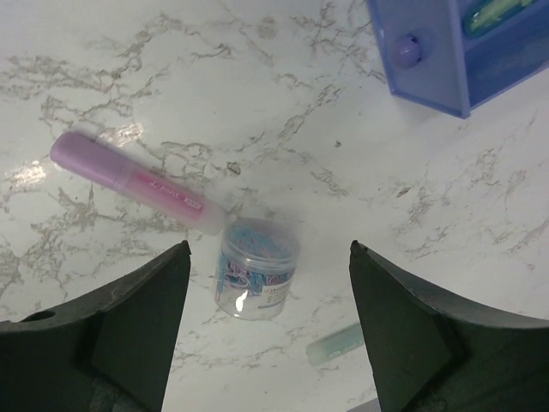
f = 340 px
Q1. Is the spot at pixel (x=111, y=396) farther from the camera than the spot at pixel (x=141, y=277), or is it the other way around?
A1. The spot at pixel (x=141, y=277).

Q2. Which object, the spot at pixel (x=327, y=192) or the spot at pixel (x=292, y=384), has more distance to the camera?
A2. The spot at pixel (x=292, y=384).

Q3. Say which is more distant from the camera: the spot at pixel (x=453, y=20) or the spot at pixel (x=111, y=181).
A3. The spot at pixel (x=111, y=181).

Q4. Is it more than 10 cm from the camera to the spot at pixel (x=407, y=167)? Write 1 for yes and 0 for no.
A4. 1

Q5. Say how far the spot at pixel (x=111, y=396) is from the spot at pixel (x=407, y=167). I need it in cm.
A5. 26.7 cm.

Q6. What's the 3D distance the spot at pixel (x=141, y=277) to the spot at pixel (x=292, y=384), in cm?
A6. 32.5 cm.

